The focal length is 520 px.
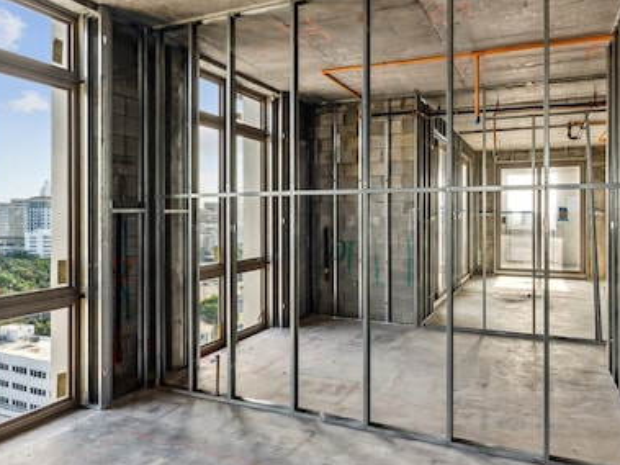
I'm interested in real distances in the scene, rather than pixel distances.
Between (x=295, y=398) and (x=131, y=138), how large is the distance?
284 cm

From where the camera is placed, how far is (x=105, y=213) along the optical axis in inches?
176

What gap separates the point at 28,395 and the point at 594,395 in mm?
5068

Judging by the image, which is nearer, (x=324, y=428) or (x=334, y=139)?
(x=324, y=428)

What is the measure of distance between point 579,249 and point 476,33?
429 inches

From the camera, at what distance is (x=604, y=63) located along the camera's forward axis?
6352 mm

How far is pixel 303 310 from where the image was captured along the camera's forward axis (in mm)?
8677

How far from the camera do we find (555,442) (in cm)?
411

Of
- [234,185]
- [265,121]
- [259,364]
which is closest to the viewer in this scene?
[234,185]

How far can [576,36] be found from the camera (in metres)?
5.36

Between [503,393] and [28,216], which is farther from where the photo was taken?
[503,393]

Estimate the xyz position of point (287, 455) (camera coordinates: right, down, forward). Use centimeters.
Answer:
(-18, 158, 376)

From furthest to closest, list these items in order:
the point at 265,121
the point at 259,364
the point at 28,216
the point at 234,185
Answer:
the point at 265,121 → the point at 259,364 → the point at 234,185 → the point at 28,216

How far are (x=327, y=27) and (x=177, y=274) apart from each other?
2972mm

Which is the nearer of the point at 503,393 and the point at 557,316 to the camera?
the point at 503,393

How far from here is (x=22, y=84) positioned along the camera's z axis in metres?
3.93

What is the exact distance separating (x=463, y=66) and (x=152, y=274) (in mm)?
4393

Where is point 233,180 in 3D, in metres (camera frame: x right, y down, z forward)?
(-0.75, -0.50, 4.90)

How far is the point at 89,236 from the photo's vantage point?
4486 millimetres

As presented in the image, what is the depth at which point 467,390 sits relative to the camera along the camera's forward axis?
5255mm

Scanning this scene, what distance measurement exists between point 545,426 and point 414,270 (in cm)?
436

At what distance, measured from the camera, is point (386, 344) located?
22.7 feet

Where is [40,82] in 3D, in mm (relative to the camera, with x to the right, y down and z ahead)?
(-2253, -1248, 4071)
